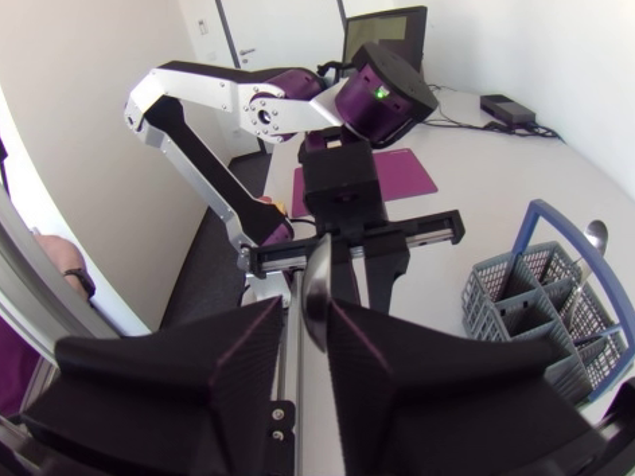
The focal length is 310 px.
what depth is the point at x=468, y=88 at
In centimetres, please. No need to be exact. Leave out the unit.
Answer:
132
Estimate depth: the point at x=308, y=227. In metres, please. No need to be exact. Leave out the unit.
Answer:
0.67
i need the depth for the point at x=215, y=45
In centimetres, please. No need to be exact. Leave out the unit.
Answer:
218
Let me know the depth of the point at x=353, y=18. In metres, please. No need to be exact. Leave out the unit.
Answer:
1.09
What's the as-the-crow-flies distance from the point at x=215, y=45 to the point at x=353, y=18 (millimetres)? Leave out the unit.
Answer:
1671
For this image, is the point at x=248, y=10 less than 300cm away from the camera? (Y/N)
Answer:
Y
